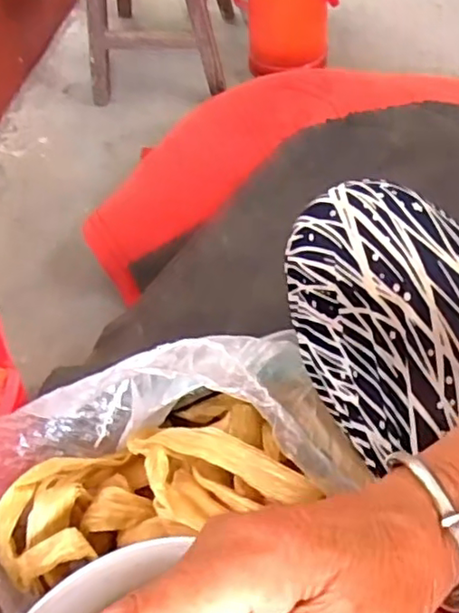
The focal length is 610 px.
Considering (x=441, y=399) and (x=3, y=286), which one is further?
(x=3, y=286)

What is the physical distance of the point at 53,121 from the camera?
118.6 cm

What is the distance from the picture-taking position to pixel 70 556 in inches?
18.55

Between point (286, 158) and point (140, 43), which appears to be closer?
point (286, 158)

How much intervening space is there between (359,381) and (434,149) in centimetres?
41.3

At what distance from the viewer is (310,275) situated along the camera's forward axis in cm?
40.4

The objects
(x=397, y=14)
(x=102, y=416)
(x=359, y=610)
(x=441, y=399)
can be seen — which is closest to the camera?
(x=359, y=610)

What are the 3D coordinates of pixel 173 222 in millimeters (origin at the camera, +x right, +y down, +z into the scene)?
(-79, -123, 896)

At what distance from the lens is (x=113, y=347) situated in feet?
2.27

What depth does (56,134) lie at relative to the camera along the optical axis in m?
1.17

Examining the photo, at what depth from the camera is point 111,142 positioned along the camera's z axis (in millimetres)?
1127

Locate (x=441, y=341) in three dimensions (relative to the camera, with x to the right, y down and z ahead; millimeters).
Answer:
(127, 21, 358)

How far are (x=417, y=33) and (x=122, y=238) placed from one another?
2.757 feet

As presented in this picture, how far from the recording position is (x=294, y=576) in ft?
0.62

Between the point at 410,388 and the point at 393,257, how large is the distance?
0.264 feet

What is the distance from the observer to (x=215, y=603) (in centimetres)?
18.3

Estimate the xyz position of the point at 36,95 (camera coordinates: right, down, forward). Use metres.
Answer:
(-0.378, -0.420, 1.235)

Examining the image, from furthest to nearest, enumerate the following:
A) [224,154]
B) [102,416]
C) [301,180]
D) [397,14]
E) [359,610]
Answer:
1. [397,14]
2. [224,154]
3. [301,180]
4. [102,416]
5. [359,610]

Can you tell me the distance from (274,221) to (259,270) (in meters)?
0.08

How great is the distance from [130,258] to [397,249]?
1.898 ft

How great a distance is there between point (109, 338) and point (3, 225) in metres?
0.44

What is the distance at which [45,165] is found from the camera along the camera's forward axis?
3.703 feet
